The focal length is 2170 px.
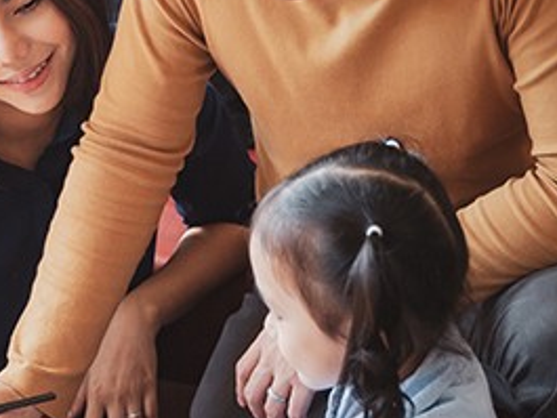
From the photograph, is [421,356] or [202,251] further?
[202,251]

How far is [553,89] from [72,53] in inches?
18.1

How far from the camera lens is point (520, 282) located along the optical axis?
1.99 metres

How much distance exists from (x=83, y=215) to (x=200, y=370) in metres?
0.42

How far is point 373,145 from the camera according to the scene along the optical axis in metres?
1.60

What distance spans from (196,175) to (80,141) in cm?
16

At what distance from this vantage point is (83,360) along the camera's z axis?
1966mm

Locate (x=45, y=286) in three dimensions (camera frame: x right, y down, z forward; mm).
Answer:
(-216, 72, 2000)

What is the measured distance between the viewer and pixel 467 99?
1994 millimetres

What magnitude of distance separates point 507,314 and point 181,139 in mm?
356

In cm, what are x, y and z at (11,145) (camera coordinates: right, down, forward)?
(-26, -6, 211)

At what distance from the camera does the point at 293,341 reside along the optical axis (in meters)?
1.54

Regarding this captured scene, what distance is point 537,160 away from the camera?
196cm

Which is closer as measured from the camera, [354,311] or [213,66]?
[354,311]

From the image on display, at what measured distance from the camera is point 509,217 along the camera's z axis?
195 cm

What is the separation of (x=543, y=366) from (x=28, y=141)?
56cm

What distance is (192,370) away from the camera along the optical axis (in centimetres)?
238

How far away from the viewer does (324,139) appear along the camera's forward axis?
6.79ft

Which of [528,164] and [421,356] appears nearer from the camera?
[421,356]

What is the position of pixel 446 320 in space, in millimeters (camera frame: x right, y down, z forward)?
(119, 79, 1550)
